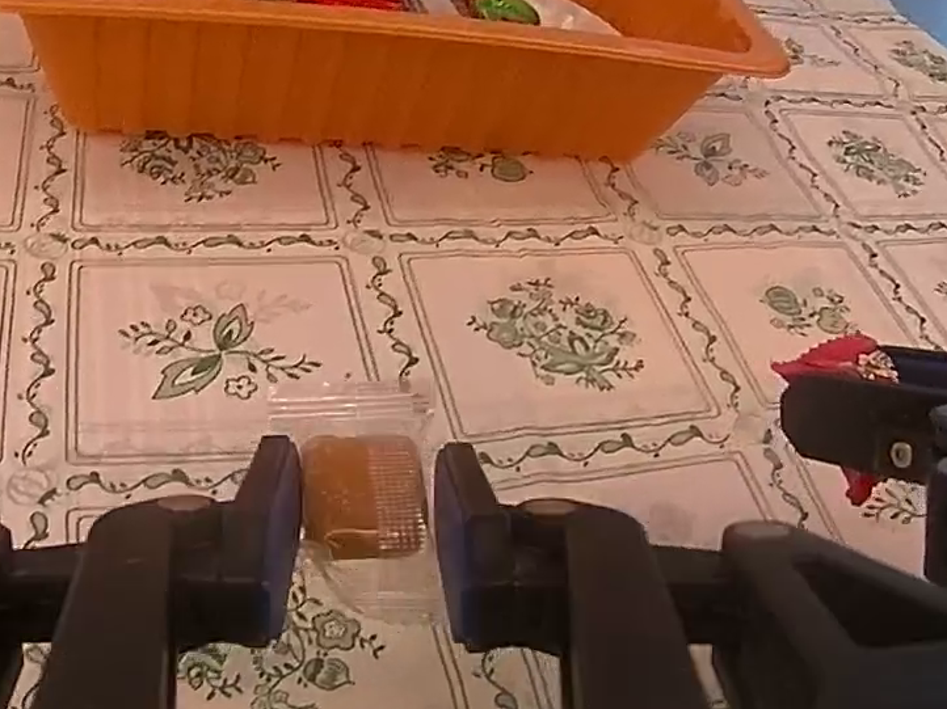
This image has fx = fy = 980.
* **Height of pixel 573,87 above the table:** 0.041 m
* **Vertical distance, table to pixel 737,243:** 0.000 m
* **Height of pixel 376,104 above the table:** 0.025 m
